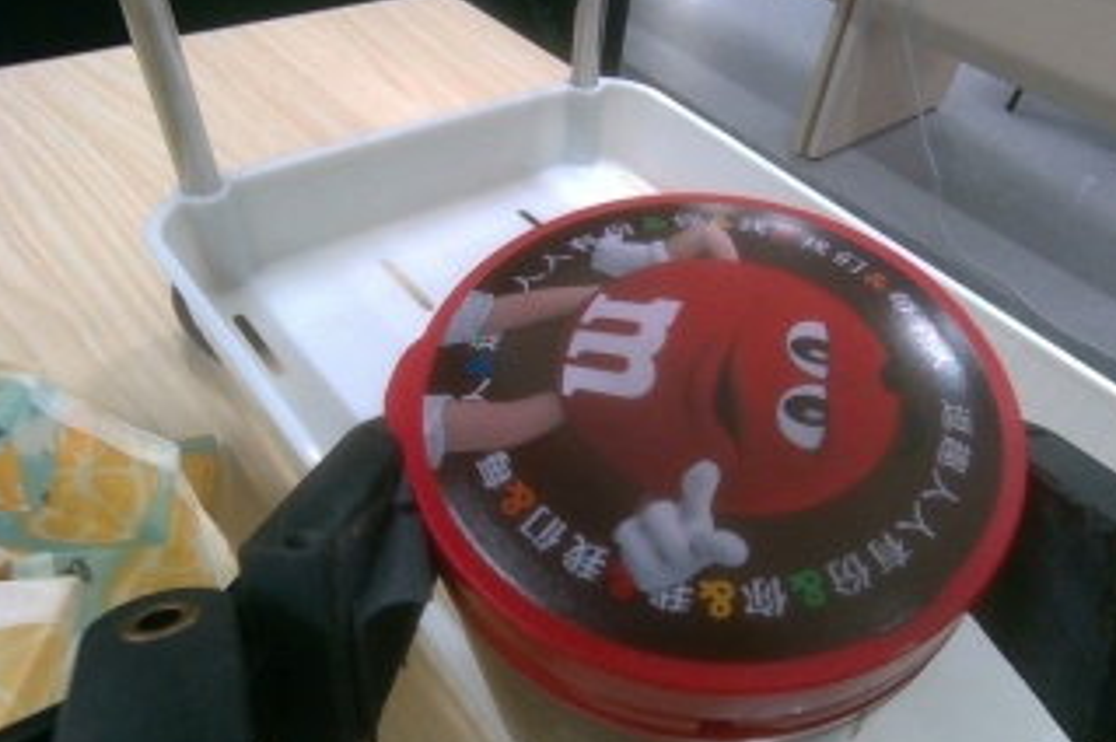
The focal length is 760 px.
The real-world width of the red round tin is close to 65 millimeters.
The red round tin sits 82 millimeters from the camera.
